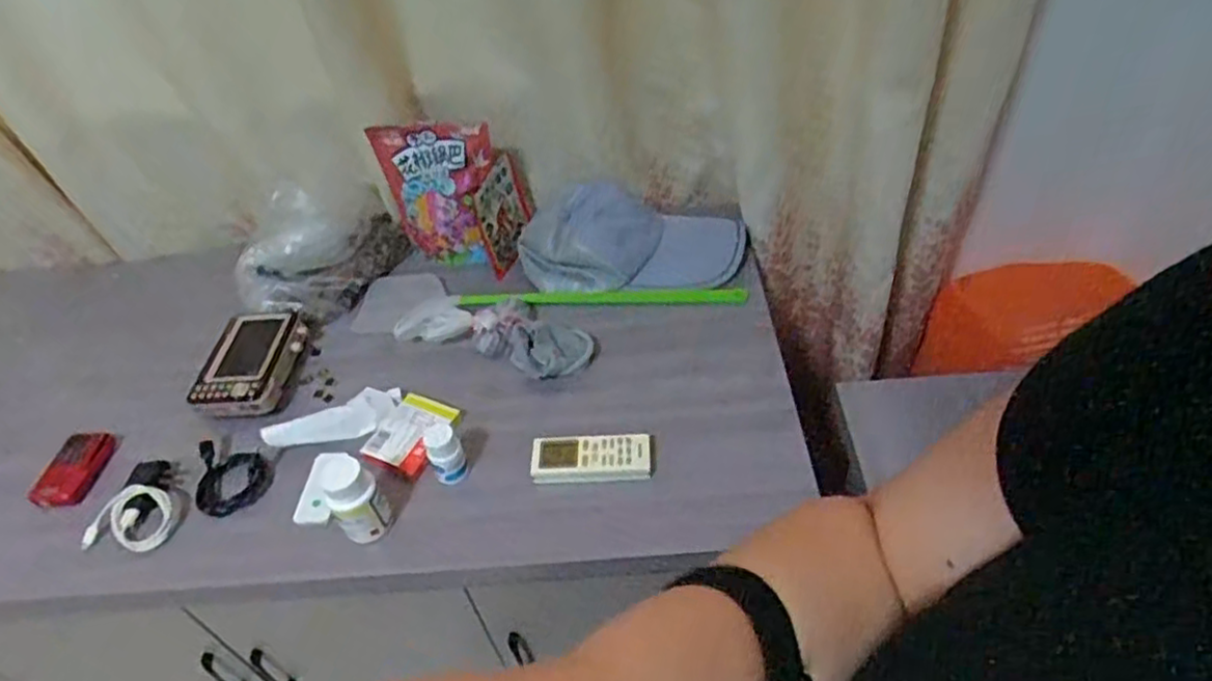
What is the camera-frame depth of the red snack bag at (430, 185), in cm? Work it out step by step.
Edge pixels: (447, 122), (447, 264)
Physical size across the view: about 18.7 cm
Apparent size = 264 - 122 = 142 px
Focal length: about 720 px
Distance from the camera = focal length * physical size / apparent size = 720 * 18.7 / 142 = 94.8 cm
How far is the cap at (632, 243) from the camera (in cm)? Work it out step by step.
Edge pixels: (521, 235), (747, 235)
Physical size across the view: about 30.0 cm
Apparent size = 747 - 521 = 226 px
Distance from the camera = focal length * physical size / apparent size = 720 * 30.0 / 226 = 95.6 cm
